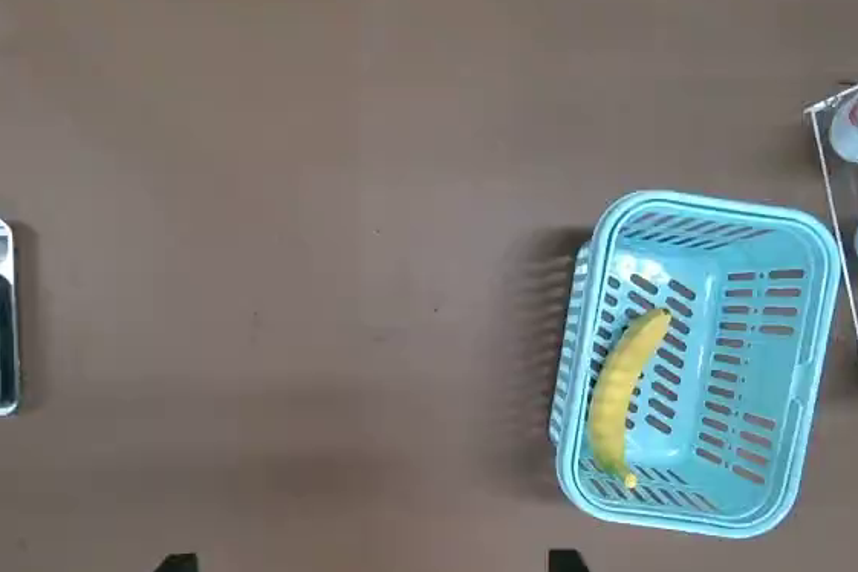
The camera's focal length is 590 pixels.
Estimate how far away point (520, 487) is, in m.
0.64
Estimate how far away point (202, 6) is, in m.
0.60
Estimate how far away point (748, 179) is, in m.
0.62
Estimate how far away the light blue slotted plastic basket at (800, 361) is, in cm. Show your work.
True size ≈ 27.3 cm
Edges: (665, 527), (718, 200)
Apparent size = √((718 - 665)² + (527 - 200)²) = 331 px
Depth = focal length · true size / apparent size = 590 · 27.3 / 331 = 48.7 cm
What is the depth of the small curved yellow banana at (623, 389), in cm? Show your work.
True size ≈ 15.6 cm
Edges: (606, 471), (639, 317)
Apparent size = √((639 - 606)² + (471 - 317)²) = 157 px
Depth = focal length · true size / apparent size = 590 · 15.6 / 157 = 58.6 cm
